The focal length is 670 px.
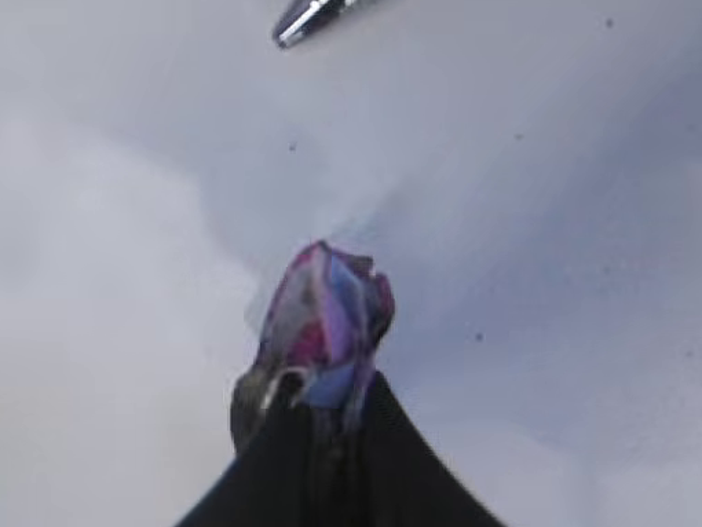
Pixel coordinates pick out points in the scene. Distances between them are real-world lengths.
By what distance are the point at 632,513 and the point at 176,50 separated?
13.5 centimetres

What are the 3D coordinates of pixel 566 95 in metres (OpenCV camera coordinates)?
(0.036, -0.028, 0.113)

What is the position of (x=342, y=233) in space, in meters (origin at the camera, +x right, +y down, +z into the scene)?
(-0.002, -0.006, 0.128)

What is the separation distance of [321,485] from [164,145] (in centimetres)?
6.6

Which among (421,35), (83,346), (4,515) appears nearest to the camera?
(421,35)

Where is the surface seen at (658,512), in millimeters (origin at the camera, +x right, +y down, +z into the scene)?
(67, 54, 151)

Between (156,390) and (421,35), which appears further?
(156,390)

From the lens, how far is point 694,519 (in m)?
0.151

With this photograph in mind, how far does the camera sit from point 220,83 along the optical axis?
0.117 meters

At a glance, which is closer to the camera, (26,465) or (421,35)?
(421,35)

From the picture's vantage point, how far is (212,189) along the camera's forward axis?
0.126m

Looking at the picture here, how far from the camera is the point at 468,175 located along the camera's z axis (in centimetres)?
12.1

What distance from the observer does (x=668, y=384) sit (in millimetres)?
137

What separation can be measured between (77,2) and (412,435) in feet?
0.292

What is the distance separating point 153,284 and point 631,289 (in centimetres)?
9.3

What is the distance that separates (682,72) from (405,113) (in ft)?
0.146

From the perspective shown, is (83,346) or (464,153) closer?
(464,153)

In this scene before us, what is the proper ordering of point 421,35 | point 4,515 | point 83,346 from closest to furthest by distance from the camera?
point 421,35 < point 83,346 < point 4,515

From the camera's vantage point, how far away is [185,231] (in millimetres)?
131

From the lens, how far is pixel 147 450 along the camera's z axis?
0.156 m

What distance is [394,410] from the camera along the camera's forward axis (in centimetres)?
10.1

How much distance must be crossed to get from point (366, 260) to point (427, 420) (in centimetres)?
4.0

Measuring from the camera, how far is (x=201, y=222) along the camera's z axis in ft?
0.424
